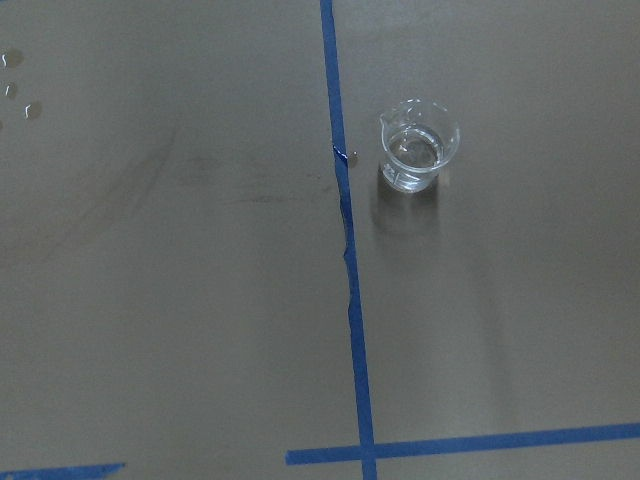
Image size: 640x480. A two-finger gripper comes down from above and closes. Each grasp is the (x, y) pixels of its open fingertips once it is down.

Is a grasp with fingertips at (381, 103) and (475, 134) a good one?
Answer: No

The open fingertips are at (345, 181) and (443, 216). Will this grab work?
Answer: No

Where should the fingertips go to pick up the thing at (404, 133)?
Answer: [[365, 135], [461, 172]]

